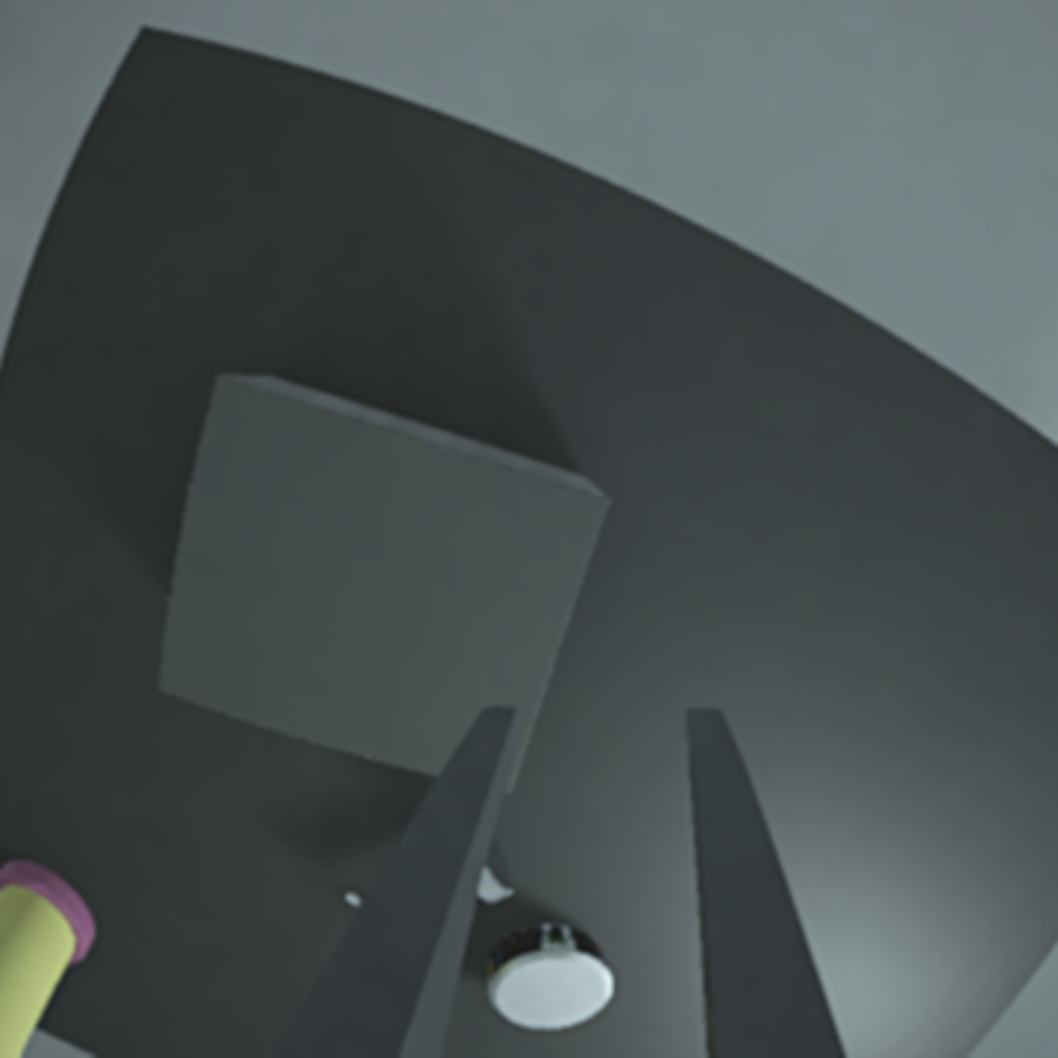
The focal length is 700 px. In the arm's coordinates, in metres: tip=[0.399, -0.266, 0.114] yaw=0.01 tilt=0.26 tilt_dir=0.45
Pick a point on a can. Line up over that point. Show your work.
Can: pixel (548, 977)
Spot straight below the gripper: (530, 526)
Error right in the picture ~ -0.007 m (as if seen from straight overhead; perspective puts the point's pixel right of the landing spot)
Error up in the picture ~ -0.315 m
Picture right, in the arm's axes = (cos(yaw), sin(yaw)) = (cos(0.01), sin(0.01)) = (1.000, 0.010)
Picture up, in the arm's axes = (-sin(yaw), cos(yaw)) = (-0.010, 1.000)
Move = error right * picture right + error up * picture up = -0.007 * (1.000, 0.010) + (-0.315) * (-0.010, 1.000) = (-0.004, -0.315) m
New position = tip + move = (0.399, -0.266) + (-0.004, -0.315) = (0.395, -0.581) m
Distance to move = sqrt((-0.004)**2 + (-0.315)**2) = 0.315 m
Lined up before the move (within 0.02 m)? 0.315 >= 0.02, so no
